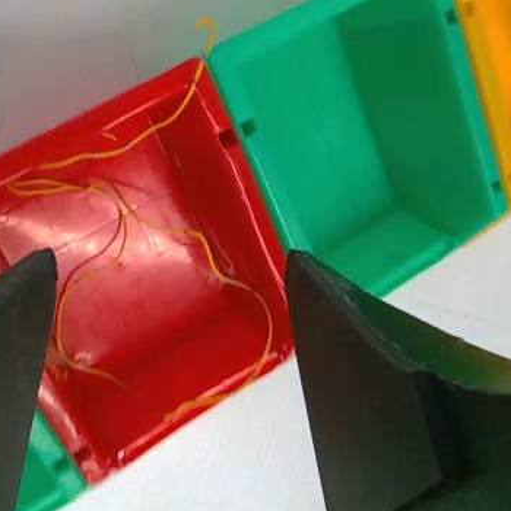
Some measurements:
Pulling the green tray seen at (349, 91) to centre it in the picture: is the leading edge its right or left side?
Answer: Left.
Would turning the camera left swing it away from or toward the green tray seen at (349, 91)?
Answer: Away from.
